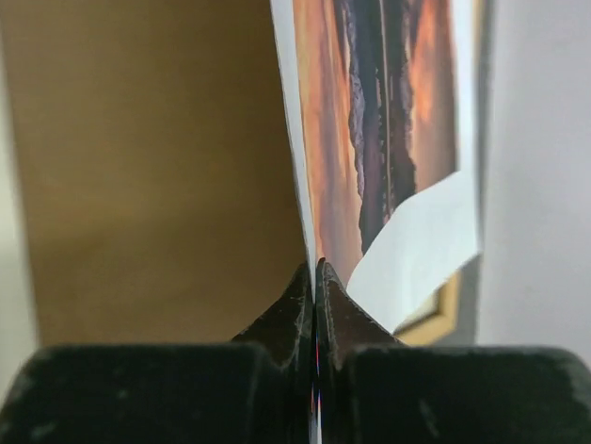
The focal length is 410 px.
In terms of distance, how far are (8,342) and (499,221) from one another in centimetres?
48.6

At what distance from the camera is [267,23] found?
233 mm

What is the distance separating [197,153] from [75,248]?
0.073 meters

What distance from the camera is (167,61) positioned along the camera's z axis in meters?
0.199

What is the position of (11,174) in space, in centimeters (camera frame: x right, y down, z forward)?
(-11.1, -1.8, 16.6)

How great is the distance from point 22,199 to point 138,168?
48 millimetres

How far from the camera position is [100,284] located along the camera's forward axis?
193mm

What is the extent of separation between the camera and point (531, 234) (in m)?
0.461

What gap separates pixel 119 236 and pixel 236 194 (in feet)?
0.219

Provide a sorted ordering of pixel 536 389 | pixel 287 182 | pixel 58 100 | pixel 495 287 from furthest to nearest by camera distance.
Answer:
pixel 495 287
pixel 287 182
pixel 58 100
pixel 536 389

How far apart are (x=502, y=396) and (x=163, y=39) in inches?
8.20

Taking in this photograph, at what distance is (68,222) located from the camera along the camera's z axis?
18.1 cm

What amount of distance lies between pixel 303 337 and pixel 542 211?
46.4 cm

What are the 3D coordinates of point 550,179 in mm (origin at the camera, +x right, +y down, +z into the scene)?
(286, -47, 437)

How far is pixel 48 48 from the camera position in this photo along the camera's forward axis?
0.549 feet

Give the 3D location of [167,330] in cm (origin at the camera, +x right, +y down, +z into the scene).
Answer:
(-6.8, 5.7, 21.9)

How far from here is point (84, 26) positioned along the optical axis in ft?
0.572

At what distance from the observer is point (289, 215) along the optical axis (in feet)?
0.862

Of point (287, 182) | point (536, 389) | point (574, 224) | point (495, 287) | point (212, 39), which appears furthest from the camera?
point (495, 287)

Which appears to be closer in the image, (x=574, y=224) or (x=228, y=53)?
(x=228, y=53)

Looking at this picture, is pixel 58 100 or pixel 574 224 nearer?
pixel 58 100

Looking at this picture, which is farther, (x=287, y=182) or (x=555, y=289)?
(x=555, y=289)

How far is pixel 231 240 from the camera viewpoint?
23.7cm
